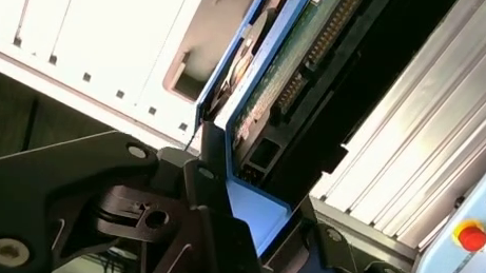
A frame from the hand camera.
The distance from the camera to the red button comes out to 484 millimeters.
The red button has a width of 28 millimeters.
